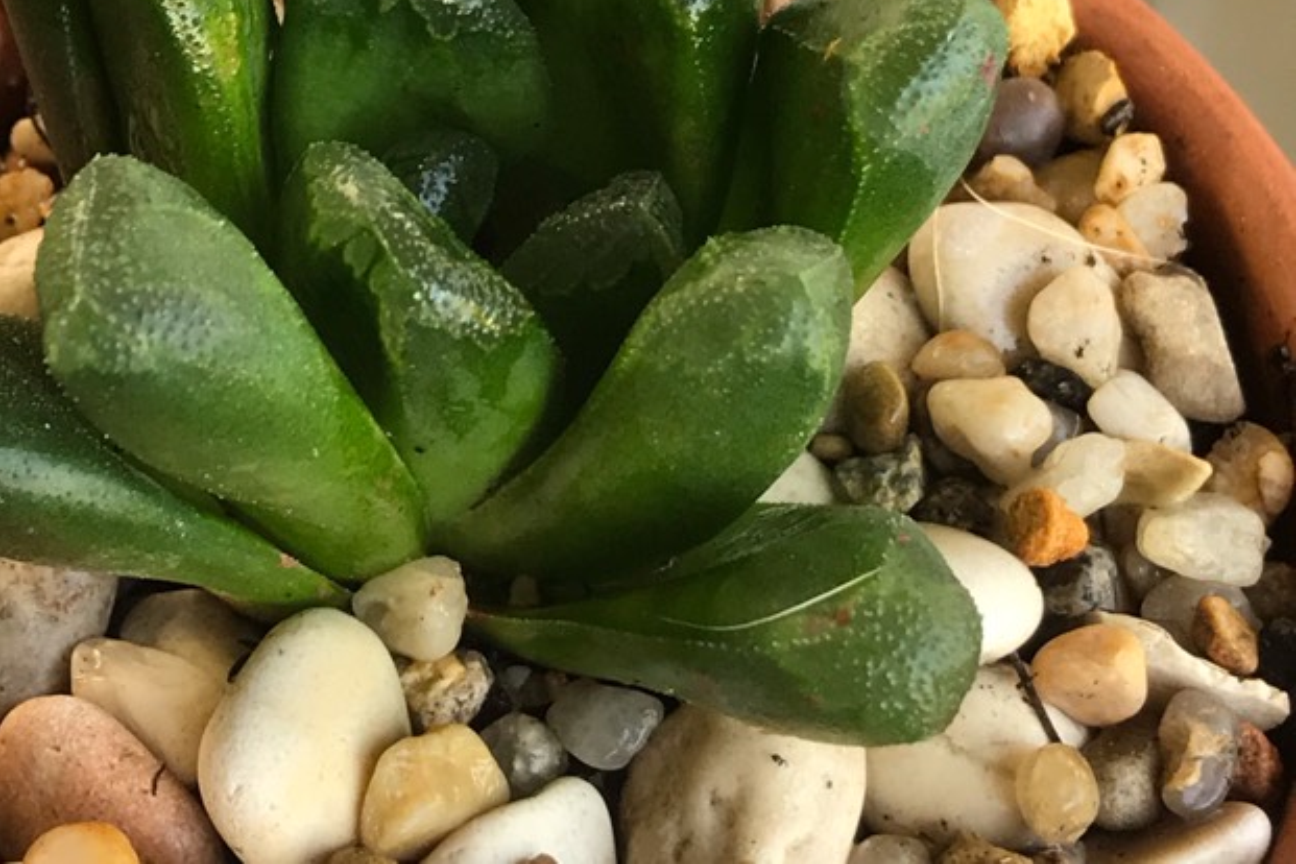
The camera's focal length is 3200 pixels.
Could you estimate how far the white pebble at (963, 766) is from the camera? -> 17.7cm
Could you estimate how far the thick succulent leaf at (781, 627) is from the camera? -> 15.8cm
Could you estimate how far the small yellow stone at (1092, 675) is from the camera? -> 17.9cm
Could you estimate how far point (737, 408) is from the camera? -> 15.3cm
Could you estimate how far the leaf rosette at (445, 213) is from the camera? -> 17.1cm
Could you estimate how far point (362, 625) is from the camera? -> 17.3cm
